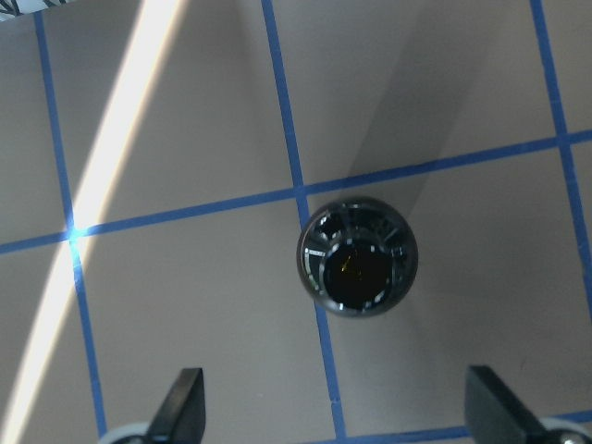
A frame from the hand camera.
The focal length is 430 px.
Euclidean distance the spot at pixel (x=392, y=381) to the spot at pixel (x=423, y=275) (inches) = 4
range to the spot at pixel (x=423, y=275) (inches) = 16
the spot at pixel (x=86, y=206) camera distance (inches) = 17
the spot at pixel (x=89, y=61) range from camera (inches) = 17
the spot at pixel (x=17, y=275) camera depth (inches) = 18
